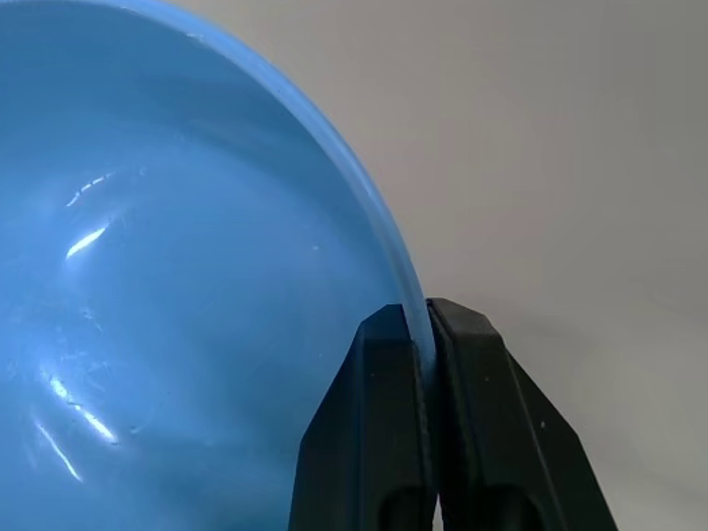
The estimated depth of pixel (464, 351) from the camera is 72 millimeters.
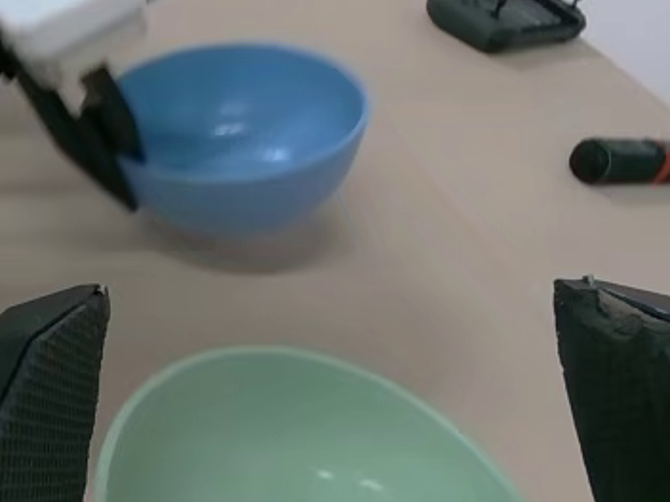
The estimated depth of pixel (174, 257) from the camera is 352 millimeters.
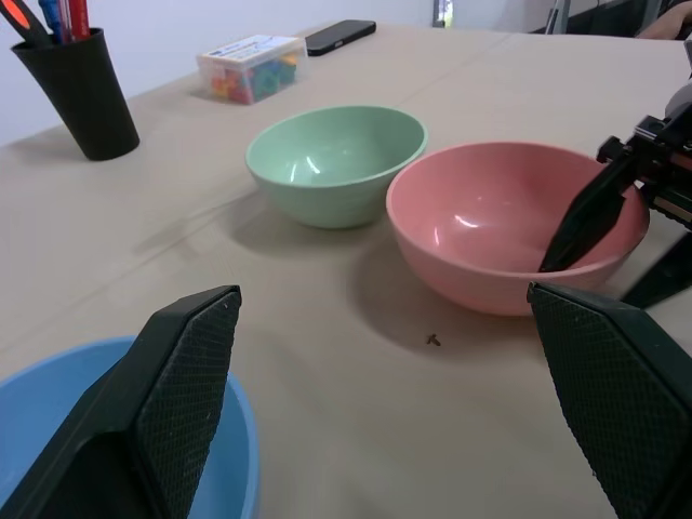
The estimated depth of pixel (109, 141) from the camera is 468 millimeters.
